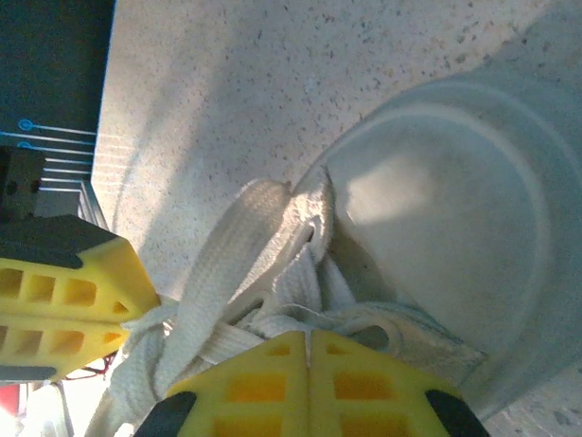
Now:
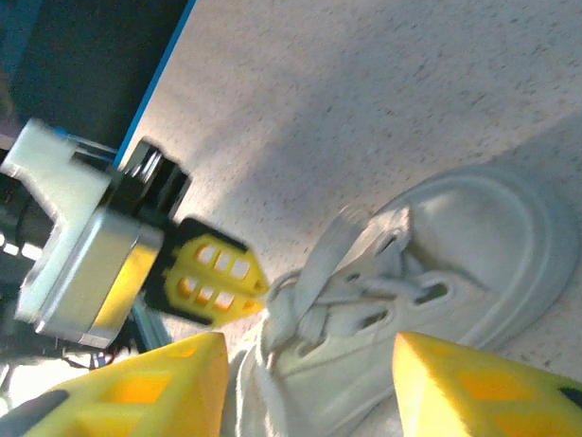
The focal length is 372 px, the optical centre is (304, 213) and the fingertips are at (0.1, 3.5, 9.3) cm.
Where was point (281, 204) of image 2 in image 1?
[225, 175]
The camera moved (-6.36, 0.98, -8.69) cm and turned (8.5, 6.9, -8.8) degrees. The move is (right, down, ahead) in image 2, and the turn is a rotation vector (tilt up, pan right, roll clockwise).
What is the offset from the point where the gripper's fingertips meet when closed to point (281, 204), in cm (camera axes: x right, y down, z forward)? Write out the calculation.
Match in image 1: (225, 175)
Lens distortion: small
Corrected for the turn = (225, 175) rotated by (-8.5, -6.9, 8.8) degrees = (180, 214)
Shift in x = 180 − 281 = -101 px
Pixels from centre = 180 − 304 = -124 px
Depth = (focal length × move right − pixels from centre × move ahead) ÷ shift = (372 × (-6.36) − (-124) × (-8.69)) ÷ (-101) = (-2365.92 − 1077.56) ÷ (-101) = -3443.48 ÷ (-101) = 34.1 cm
Right of the camera = (x − centre x) × depth ÷ focal length = (281 − 304) × 34.1 ÷ 372 = -2.1 cm
Down from the camera = (y − centre y) × depth ÷ focal length = (204 − 213) × 34.1 ÷ 372 = -0.8 cm
From the fingertips = (right, down, depth) − fingertips = (-2.1, -0.8, 34.1) − (0.1, 3.5, 9.3) = (-2.2, -4.3, 24.8) cm
Would the fingertips close on that exact spot? no
